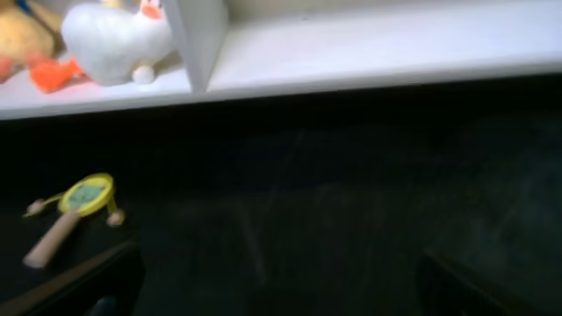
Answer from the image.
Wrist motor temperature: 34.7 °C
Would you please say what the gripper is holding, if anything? Nothing.
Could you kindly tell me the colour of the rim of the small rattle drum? Yellow.
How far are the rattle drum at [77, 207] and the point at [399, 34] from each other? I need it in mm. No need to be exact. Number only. 380
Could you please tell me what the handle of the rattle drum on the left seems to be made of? The handle seems to be made of wood.
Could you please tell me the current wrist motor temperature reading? 34.7 °C
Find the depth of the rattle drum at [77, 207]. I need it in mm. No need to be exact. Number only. 283
